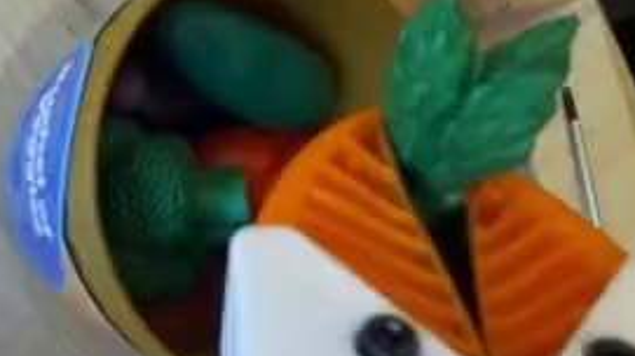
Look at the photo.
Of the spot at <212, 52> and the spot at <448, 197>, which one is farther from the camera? That would be the spot at <212, 52>.
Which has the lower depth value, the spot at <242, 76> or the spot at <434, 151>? The spot at <434, 151> sits closer.
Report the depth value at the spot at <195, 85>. Estimated at 0.285 m.
